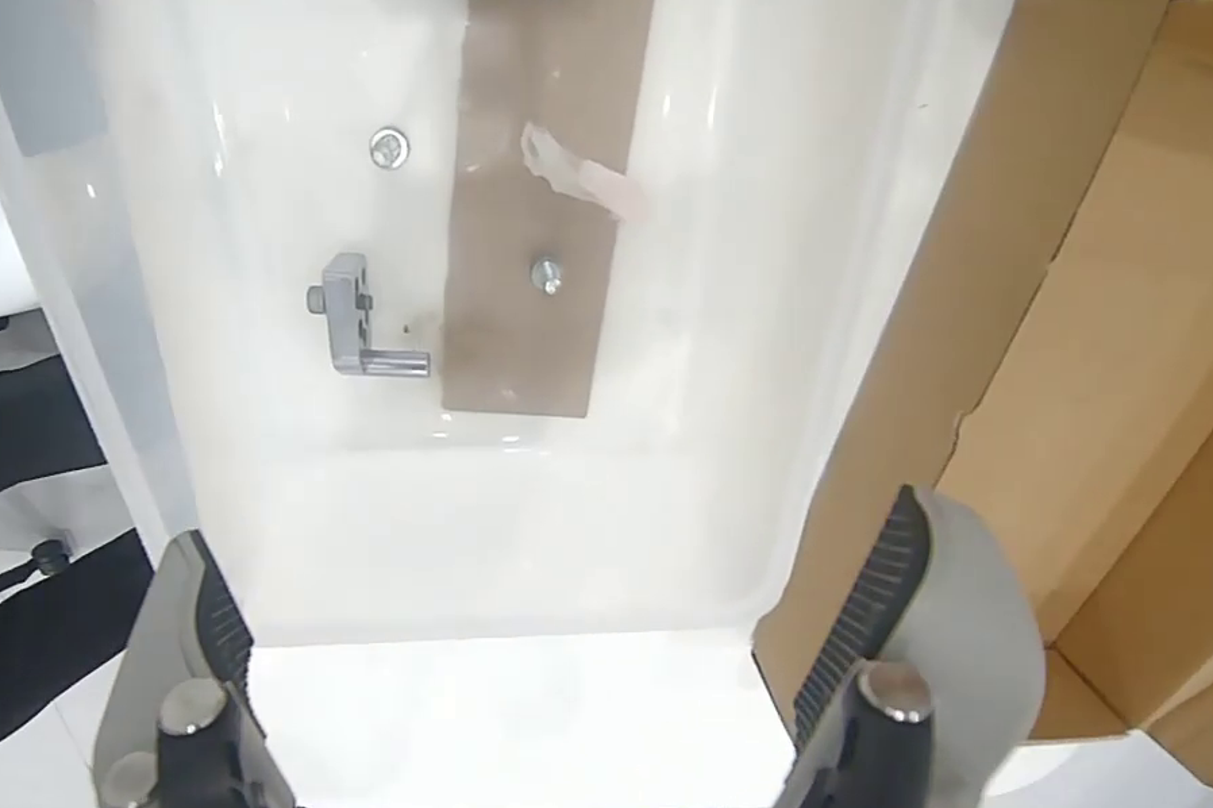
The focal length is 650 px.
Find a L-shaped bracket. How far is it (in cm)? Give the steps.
Pixel: (350, 316)
Endpoints: (323, 275), (393, 377)
Span in pixels = sqrt((393 - 323)^2 + (377 - 275)^2) = 124 px
Physical span: about 4.5 cm
Depth = focal length * physical span / span in pixels = 650 * 4.5 / 124 = 23.6 cm
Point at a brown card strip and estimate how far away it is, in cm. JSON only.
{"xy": [566, 2], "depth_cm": 19.7}
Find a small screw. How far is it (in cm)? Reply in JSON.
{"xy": [547, 273], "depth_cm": 24.1}
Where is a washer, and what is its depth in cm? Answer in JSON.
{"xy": [389, 146], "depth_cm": 21.5}
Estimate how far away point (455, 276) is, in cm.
24.2
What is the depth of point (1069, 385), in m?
0.287
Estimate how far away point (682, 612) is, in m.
0.359
